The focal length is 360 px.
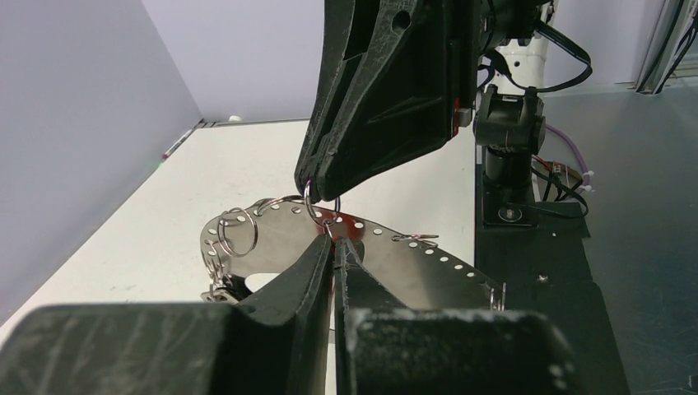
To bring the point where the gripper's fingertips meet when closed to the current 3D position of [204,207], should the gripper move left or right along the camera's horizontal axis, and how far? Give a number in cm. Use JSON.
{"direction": "left", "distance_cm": 26.6}

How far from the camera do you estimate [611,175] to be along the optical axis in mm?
513

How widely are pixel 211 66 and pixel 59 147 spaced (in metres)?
0.391

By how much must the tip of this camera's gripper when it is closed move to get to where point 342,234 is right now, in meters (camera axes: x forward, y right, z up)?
(0.006, 0.003, 0.003)

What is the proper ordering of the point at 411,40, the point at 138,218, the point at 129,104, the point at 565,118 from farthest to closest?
the point at 129,104, the point at 138,218, the point at 565,118, the point at 411,40

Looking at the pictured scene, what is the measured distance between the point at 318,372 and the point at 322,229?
6.9cm

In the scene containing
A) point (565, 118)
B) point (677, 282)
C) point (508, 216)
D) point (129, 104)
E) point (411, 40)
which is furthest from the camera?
point (129, 104)

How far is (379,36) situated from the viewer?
15.2cm

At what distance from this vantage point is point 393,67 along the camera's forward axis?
0.150m

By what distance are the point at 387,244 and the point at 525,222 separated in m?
0.394

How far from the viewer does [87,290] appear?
57.6 centimetres

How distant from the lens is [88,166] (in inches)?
28.39

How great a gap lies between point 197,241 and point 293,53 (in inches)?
18.91

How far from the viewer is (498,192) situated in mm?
523

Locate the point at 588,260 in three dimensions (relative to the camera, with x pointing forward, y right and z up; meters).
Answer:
(0.422, 0.290, -0.070)

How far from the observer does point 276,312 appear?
72 millimetres

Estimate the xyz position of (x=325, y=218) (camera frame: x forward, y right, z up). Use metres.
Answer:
(0.157, -0.009, -0.007)

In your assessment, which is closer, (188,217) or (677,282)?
(677,282)

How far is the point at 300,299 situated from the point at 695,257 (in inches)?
20.24

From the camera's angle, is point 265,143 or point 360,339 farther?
point 265,143

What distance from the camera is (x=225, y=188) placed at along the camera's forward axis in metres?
0.709

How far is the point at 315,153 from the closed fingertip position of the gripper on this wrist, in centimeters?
3.9

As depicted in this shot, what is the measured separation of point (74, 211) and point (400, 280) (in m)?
0.785

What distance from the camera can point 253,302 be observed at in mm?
79

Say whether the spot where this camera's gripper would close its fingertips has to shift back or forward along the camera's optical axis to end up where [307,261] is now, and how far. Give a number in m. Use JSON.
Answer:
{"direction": "back", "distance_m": 0.038}

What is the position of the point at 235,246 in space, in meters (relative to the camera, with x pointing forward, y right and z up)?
(0.169, -0.053, -0.021)

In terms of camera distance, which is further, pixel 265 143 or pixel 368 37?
pixel 265 143
